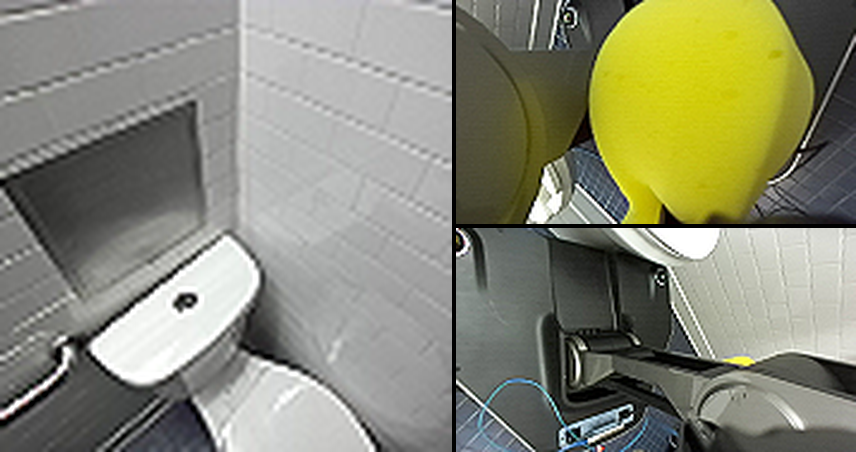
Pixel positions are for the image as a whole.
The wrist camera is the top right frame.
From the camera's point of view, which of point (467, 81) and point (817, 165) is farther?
point (817, 165)

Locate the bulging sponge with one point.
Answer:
[698,99]

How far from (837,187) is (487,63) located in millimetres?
845

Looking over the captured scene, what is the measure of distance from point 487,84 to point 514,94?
0.036 feet

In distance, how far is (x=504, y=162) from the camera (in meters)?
0.091

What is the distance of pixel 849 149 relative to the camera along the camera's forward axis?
2.011 feet

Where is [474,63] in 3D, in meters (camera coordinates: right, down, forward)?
(-0.076, -0.020, 0.088)

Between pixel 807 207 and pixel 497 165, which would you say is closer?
pixel 497 165

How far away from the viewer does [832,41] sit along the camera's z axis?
0.336 m

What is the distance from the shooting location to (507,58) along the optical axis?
0.099 metres

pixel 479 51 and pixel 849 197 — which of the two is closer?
pixel 479 51

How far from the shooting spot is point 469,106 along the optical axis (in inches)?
3.30

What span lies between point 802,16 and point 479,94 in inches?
16.25

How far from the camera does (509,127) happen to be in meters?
0.094

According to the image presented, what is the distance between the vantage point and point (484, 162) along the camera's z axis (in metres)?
0.085

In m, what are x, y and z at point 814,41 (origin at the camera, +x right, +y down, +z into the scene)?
(0.240, -0.107, 0.343)

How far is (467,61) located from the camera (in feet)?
0.282

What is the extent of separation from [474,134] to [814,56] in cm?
42.2
